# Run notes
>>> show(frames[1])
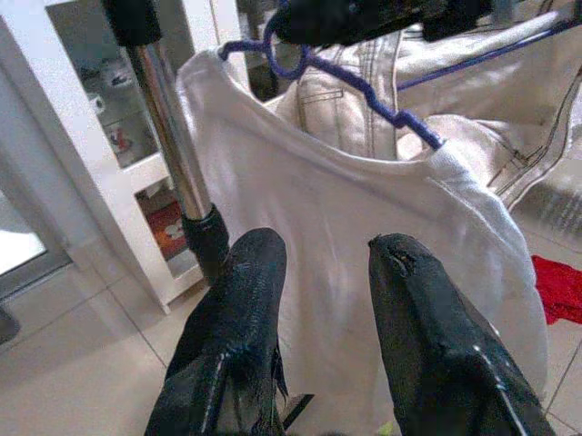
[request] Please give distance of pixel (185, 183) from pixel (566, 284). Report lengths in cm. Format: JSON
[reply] {"value_cm": 124}
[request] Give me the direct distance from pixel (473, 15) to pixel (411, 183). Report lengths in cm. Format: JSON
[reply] {"value_cm": 10}
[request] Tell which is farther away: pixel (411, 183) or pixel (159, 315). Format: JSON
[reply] {"value": "pixel (159, 315)"}
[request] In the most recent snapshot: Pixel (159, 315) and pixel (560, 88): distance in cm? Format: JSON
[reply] {"value_cm": 106}
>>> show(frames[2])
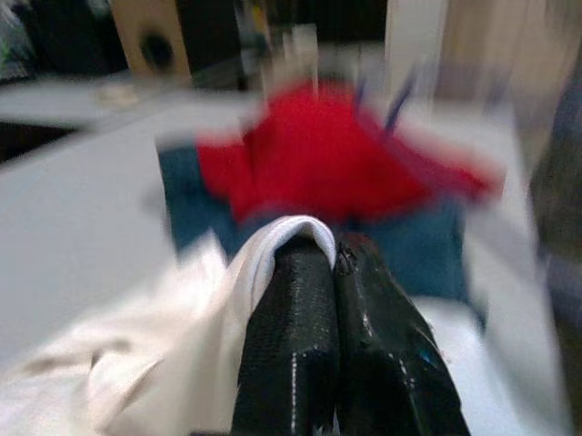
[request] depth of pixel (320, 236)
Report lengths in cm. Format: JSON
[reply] {"value_cm": 8}
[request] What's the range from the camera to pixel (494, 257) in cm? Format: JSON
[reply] {"value_cm": 34}
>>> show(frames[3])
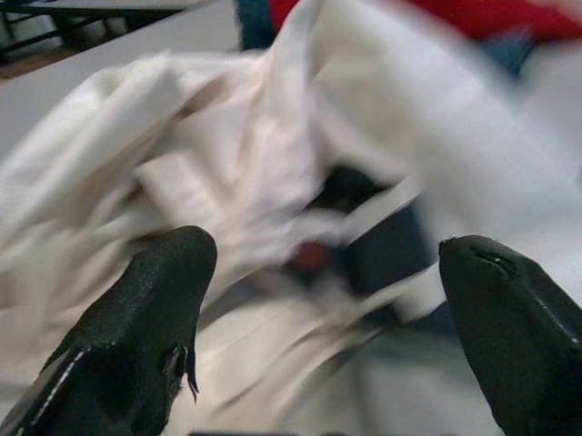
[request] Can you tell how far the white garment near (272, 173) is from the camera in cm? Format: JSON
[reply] {"value_cm": 14}
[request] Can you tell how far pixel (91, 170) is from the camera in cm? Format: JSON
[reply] {"value_cm": 14}
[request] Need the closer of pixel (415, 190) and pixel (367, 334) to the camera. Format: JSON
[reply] {"value": "pixel (415, 190)"}
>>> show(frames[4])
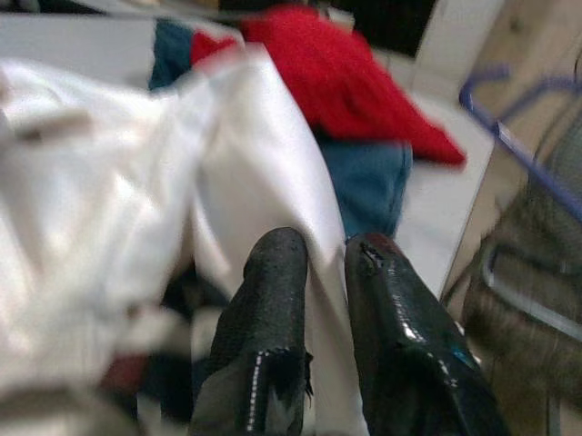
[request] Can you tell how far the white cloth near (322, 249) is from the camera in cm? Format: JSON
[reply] {"value_cm": 10}
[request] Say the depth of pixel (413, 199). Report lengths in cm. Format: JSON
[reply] {"value_cm": 34}
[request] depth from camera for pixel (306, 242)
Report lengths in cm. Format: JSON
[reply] {"value_cm": 10}
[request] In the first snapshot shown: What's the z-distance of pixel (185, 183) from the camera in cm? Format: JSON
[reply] {"value_cm": 23}
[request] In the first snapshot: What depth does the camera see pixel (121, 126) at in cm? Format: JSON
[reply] {"value_cm": 80}
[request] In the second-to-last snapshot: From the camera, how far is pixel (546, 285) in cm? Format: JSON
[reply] {"value_cm": 7}
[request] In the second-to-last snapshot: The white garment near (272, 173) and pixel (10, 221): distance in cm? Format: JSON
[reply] {"value_cm": 10}
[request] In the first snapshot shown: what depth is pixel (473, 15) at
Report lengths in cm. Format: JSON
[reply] {"value_cm": 18}
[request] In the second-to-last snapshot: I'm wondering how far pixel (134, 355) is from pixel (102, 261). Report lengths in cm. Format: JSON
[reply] {"value_cm": 11}
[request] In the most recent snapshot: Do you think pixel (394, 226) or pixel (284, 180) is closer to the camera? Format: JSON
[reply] {"value": "pixel (284, 180)"}
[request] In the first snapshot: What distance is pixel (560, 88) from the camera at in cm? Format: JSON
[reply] {"value_cm": 41}
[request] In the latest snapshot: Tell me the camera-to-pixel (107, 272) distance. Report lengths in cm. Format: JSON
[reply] {"value_cm": 10}
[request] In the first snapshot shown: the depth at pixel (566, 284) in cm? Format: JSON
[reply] {"value_cm": 109}
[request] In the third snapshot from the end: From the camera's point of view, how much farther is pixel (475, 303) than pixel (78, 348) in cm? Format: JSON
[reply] {"value_cm": 8}
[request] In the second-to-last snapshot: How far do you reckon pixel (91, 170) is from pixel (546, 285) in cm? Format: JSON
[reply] {"value_cm": 15}
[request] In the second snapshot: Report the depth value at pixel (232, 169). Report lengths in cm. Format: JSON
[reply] {"value_cm": 37}
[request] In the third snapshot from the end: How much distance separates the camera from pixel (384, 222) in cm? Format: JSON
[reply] {"value_cm": 34}
